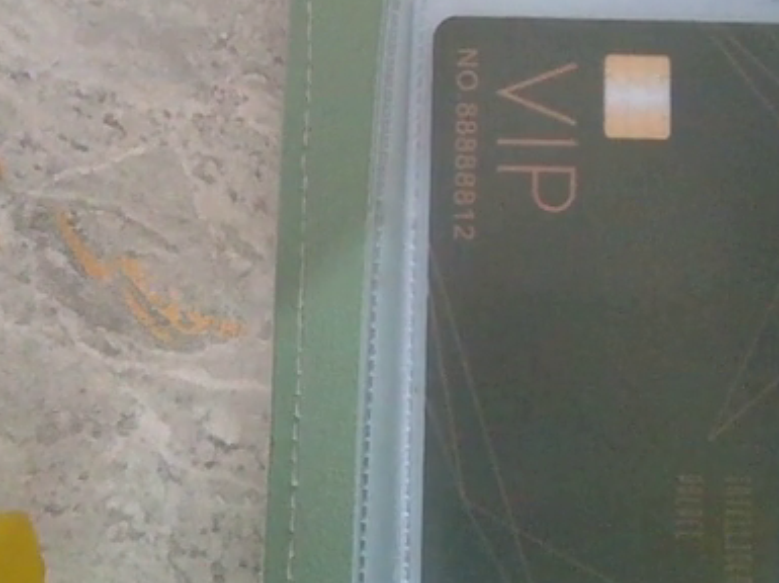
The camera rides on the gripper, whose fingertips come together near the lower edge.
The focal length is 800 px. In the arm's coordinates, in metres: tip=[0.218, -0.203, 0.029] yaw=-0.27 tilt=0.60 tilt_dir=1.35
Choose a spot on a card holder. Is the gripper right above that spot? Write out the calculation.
Card holder: at (330, 381)
Where the gripper would land: (431, 546)
Error right in the image ~ -0.013 m
Error up in the image ~ 0.020 m
Image right, in the arm's axes = (cos(yaw), sin(yaw)) = (cos(-0.27), sin(-0.27)) = (0.964, -0.267)
Image up, in the arm's axes = (-sin(yaw), cos(yaw)) = (0.267, 0.964)
Move = error right * image right + error up * image up = -0.013 * (0.964, -0.267) + 0.020 * (0.267, 0.964) = (-0.007, 0.023) m
Goal = tip + move = (0.218, -0.203) + (-0.007, 0.023) = (0.211, -0.180) m
Distance to move = sqrt((-0.007)**2 + 0.023**2) = 0.024 m
Lined up (within 0.02 m)? 0.024 >= 0.02, so no
